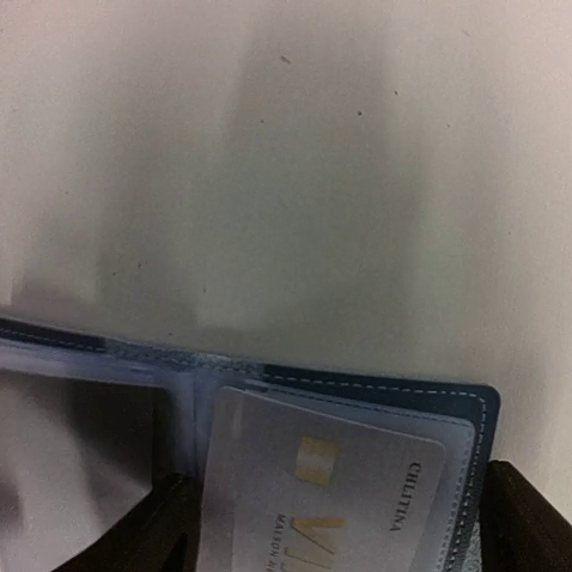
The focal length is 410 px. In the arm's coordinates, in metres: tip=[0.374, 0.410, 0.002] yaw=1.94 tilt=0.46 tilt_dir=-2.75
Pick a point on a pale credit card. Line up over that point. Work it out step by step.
Pale credit card: pixel (318, 491)
Spot straight below the gripper: (329, 497)
Offset right in the image ≈ -0.003 m
Offset up in the image ≈ 0.004 m
Image right, in the arm's axes = (cos(yaw), sin(yaw)) = (cos(1.94), sin(1.94)) = (-0.361, 0.933)
Image up, in the arm's axes = (-sin(yaw), cos(yaw)) = (-0.933, -0.361)
Move = offset right × image right + offset up × image up = -0.003 × (-0.361, 0.933) + 0.004 × (-0.933, -0.361) = (-0.003, -0.004) m
Goal = tip + move = (0.374, 0.410) + (-0.003, -0.004) = (0.371, 0.406) m
Distance to move = √((-0.003)² + (-0.004)²) = 0.005 m
Lined up already (within 0.02 m)? 0.005 < 0.02, so yes
